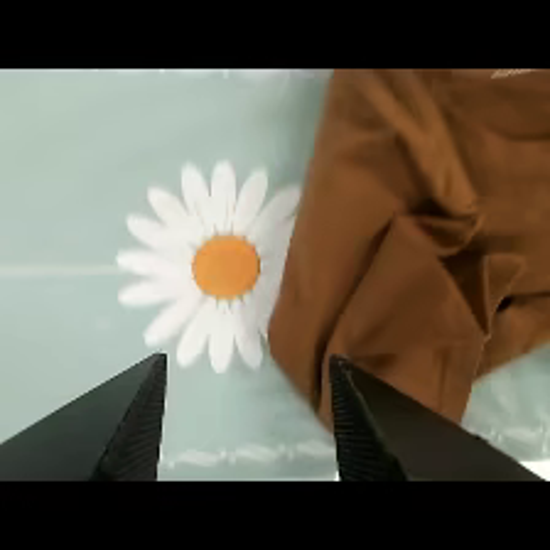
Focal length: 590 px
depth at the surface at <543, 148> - 36 cm.
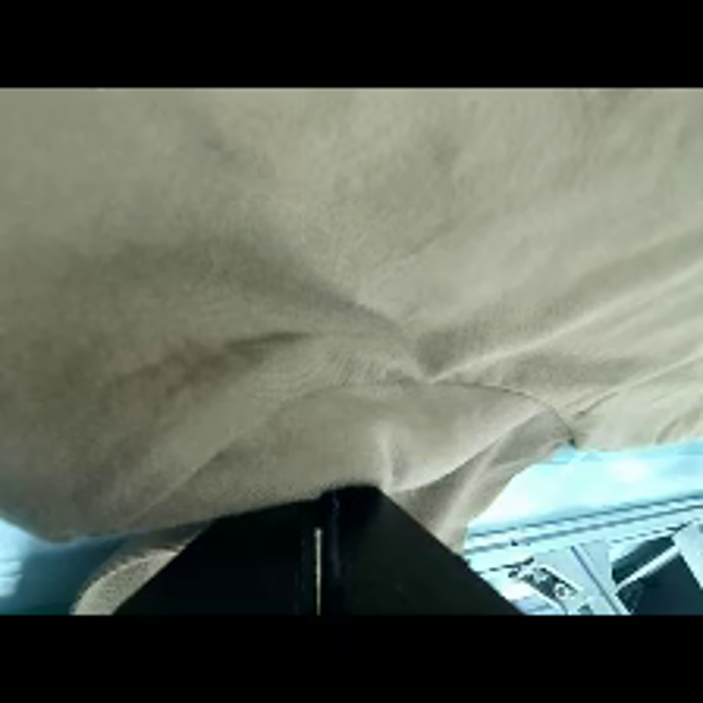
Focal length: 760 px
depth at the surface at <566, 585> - 39 cm.
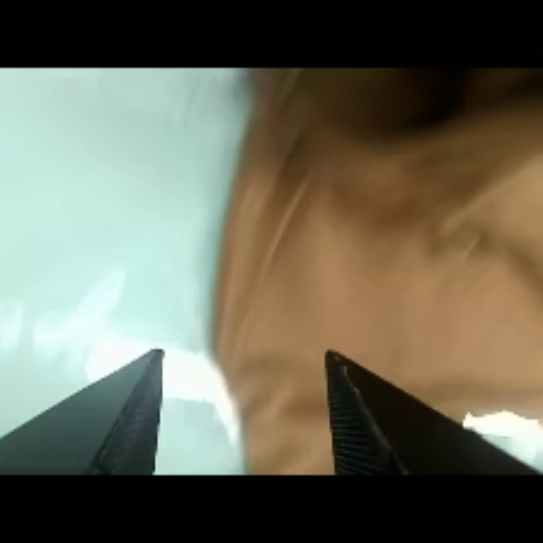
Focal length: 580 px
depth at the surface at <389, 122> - 27 cm.
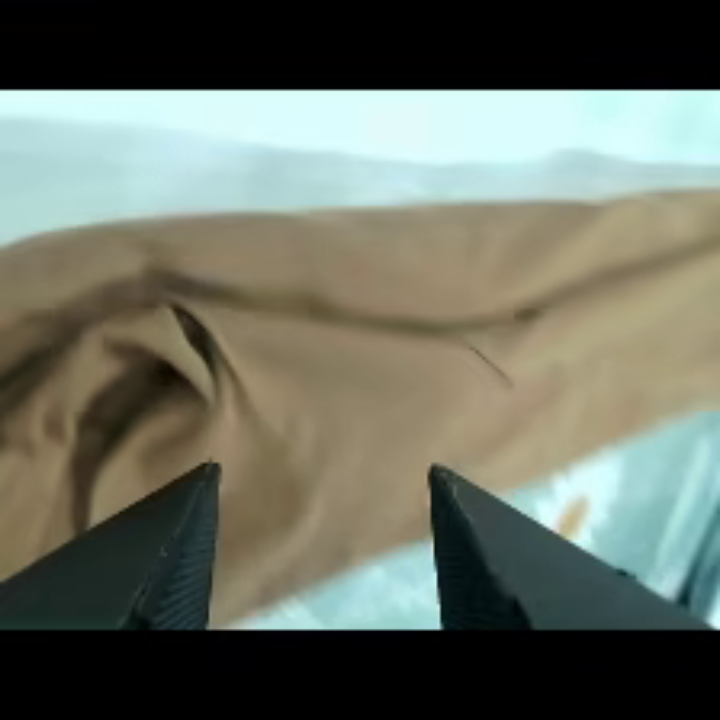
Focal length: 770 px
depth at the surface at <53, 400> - 22 cm.
